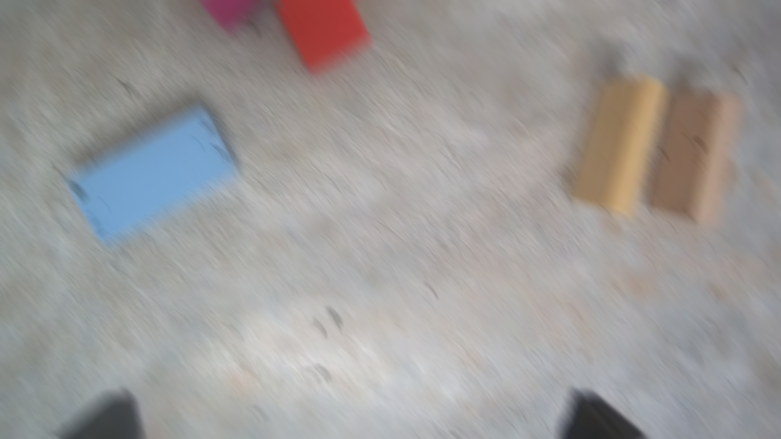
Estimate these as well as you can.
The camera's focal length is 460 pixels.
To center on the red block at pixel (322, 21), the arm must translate left.
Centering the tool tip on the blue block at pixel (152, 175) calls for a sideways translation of three inches left.
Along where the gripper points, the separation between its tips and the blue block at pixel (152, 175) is four inches.
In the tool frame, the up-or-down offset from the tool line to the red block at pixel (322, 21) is two inches up.
